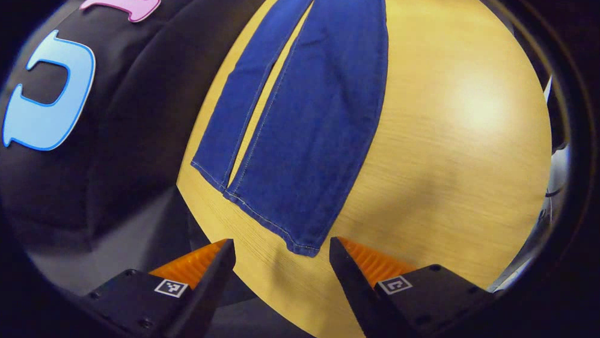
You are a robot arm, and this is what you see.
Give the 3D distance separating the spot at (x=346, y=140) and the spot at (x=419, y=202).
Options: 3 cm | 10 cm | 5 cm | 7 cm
10 cm
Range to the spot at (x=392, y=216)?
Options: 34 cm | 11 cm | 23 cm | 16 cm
16 cm
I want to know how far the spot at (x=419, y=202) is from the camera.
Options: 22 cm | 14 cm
14 cm
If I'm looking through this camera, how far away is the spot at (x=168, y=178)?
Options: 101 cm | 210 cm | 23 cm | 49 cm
49 cm
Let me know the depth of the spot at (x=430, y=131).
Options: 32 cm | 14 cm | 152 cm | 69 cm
14 cm
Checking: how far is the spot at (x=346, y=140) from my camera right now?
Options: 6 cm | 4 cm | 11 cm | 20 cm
20 cm
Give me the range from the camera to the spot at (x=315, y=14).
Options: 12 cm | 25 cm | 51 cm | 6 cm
25 cm
